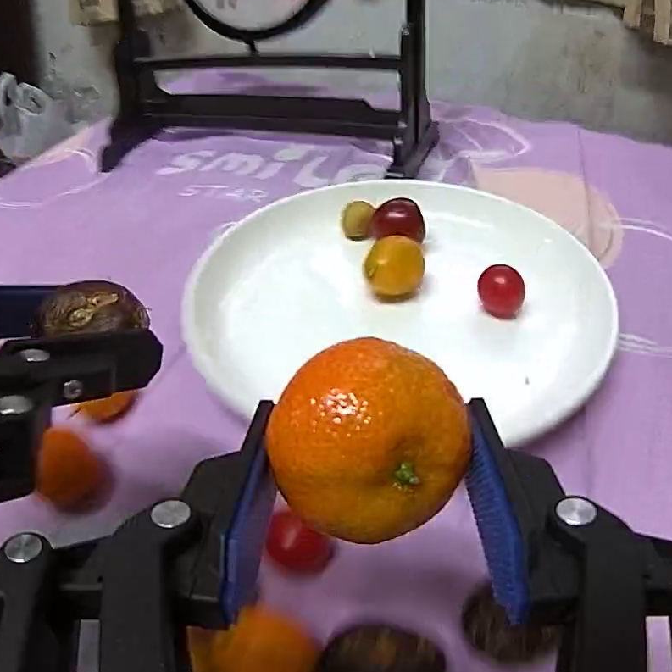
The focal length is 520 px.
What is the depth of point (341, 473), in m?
0.090
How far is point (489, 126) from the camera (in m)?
0.551
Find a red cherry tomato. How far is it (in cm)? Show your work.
Position in the image: (502, 285)
Edge pixels: (501, 264), (501, 318)
Span in pixels = 318 - 264 = 54 px
True span ≈ 3.2 cm
Distance = focal length * true span / span in pixels = 520 * 3.2 / 54 = 30.8 cm
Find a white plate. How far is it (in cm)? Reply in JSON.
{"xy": [280, 289], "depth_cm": 34.3}
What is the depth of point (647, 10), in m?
0.732
